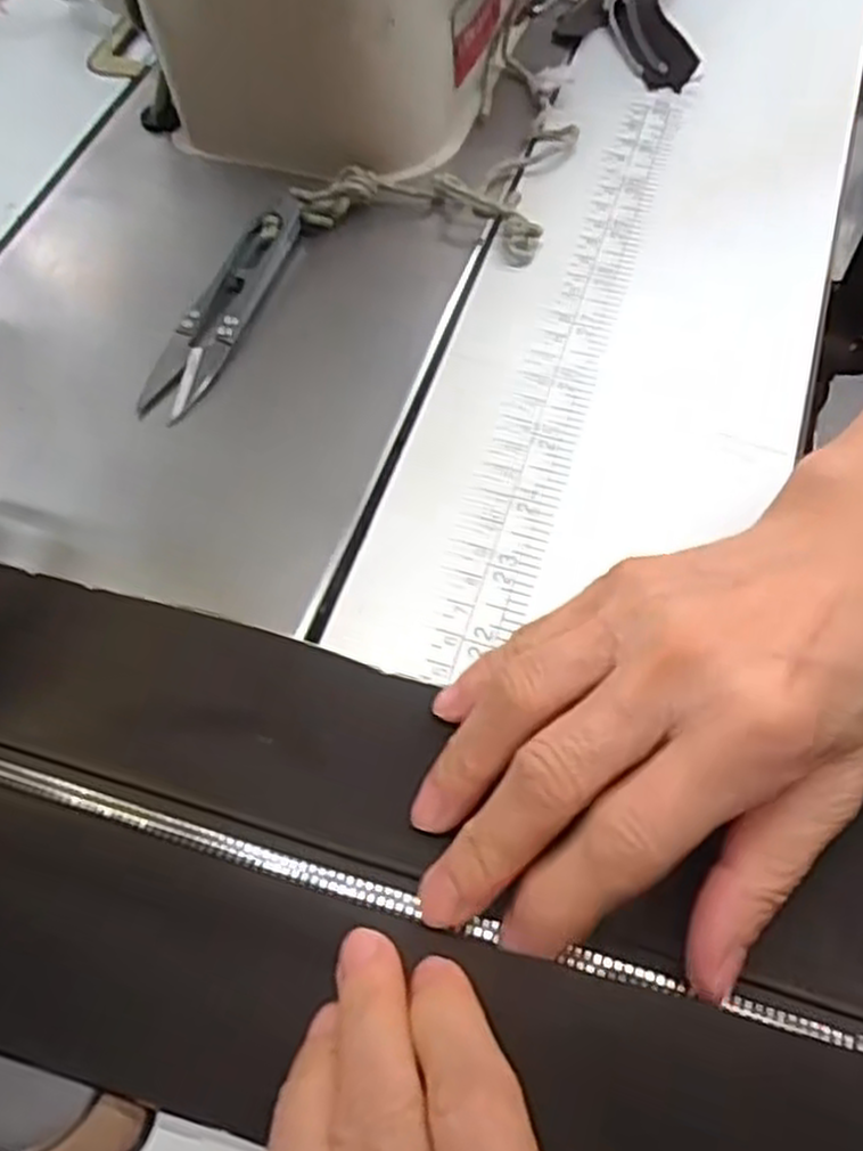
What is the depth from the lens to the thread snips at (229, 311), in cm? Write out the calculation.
Edges: (297, 204), (169, 423)
True span parallel to the image plane ~ 9.1 cm
Apparent span = sqrt((297 - 169)**2 + (423 - 204)**2) = 254 px
Focal length ~ 890 px
Distance = focal length * true span / apparent span = 890 * 9.1 / 254 = 31.9 cm
